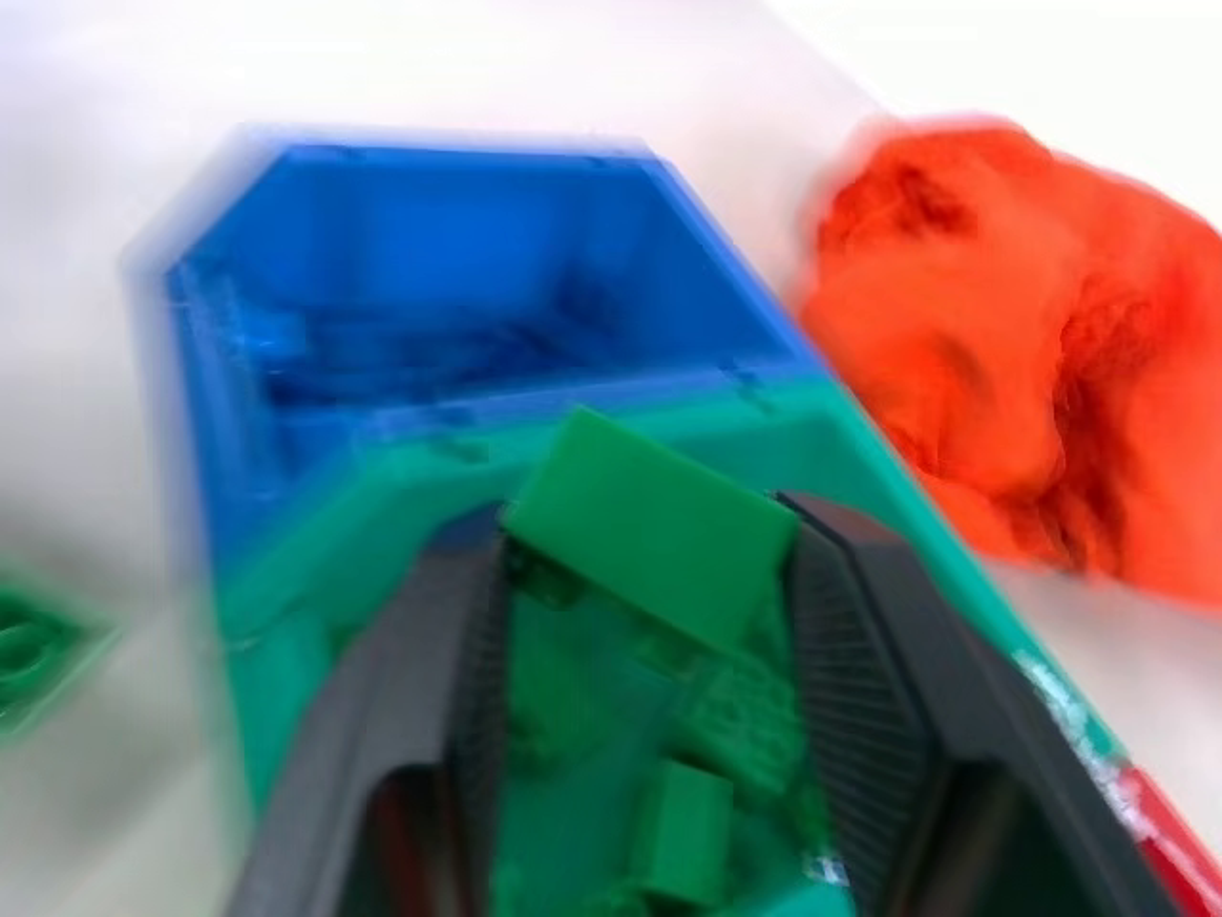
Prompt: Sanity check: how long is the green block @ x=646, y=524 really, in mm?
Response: 29 millimetres

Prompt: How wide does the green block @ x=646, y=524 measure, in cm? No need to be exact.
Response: 2 centimetres

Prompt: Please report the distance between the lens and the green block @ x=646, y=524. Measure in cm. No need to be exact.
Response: 9 centimetres

